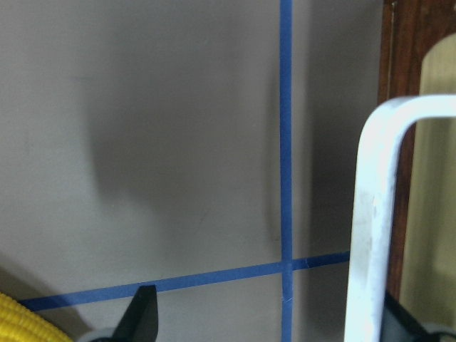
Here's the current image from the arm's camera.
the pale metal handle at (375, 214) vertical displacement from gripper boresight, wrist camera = 1.7 inches up.
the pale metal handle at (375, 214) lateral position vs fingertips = 1.9 inches to the right.
